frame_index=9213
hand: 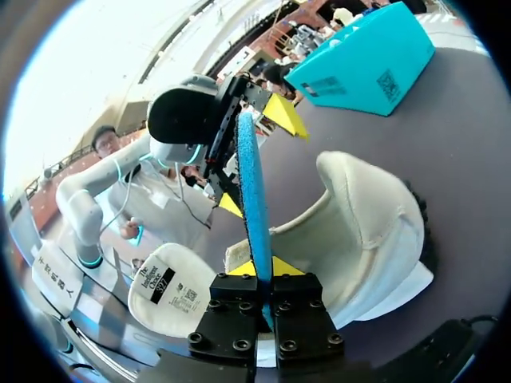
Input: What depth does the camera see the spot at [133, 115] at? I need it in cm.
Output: approximately 389.6 centimeters
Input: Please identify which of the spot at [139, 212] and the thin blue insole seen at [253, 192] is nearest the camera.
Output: the thin blue insole seen at [253, 192]
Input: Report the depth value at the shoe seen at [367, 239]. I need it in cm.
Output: approximately 6.6 centimeters
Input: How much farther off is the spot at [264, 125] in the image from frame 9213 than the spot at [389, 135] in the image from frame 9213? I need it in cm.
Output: approximately 220.5 centimeters
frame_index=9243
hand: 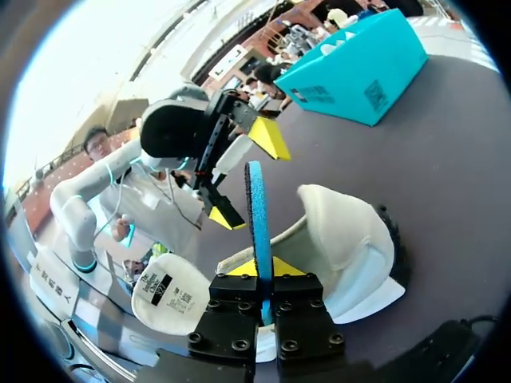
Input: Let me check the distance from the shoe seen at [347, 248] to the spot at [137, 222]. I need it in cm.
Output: approximately 106.1 centimeters
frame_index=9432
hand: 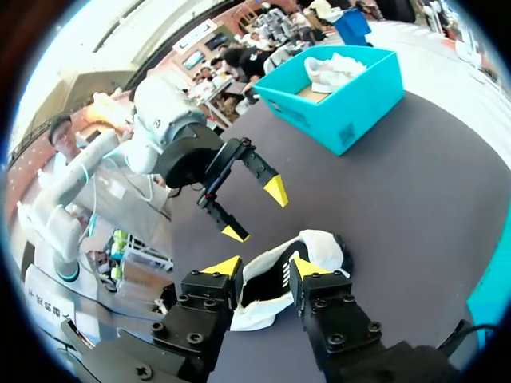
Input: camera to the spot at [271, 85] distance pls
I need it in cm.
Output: approximately 50.8 centimeters
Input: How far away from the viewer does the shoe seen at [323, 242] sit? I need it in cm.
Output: approximately 18.7 centimeters
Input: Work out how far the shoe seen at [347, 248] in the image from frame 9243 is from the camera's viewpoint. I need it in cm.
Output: approximately 7.5 centimeters
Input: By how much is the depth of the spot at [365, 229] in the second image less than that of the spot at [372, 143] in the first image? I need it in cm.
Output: 13.3 centimeters
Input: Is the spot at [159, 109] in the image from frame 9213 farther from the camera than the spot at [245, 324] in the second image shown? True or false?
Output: true
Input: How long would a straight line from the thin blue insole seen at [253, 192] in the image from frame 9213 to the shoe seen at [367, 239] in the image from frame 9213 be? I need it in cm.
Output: approximately 5.6 centimeters
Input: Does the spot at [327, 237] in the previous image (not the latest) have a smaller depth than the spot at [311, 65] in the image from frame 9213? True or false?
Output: true
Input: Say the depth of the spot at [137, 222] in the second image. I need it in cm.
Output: approximately 76.5 centimeters
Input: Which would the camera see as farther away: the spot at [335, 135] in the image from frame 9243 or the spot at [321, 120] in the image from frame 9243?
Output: the spot at [321, 120] in the image from frame 9243
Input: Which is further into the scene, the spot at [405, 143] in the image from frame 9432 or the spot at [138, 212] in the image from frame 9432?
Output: the spot at [138, 212] in the image from frame 9432
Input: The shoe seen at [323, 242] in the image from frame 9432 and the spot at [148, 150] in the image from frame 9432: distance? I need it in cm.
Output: approximately 34.6 centimeters
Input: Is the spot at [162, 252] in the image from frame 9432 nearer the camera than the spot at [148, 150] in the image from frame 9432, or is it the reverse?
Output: the spot at [148, 150] in the image from frame 9432
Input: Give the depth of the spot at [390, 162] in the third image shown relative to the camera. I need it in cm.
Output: approximately 26.3 centimeters
